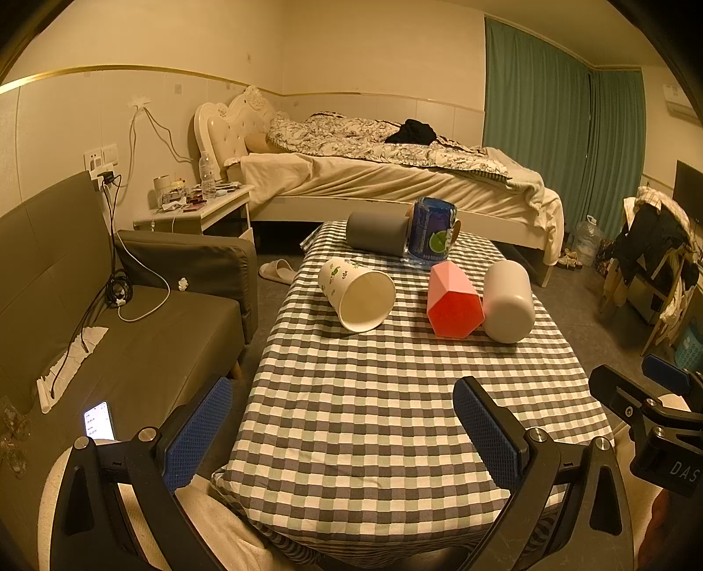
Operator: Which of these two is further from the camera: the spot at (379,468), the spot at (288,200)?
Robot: The spot at (288,200).
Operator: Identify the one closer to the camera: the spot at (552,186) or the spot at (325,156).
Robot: The spot at (325,156).
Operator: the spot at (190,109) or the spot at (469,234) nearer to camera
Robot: The spot at (469,234).
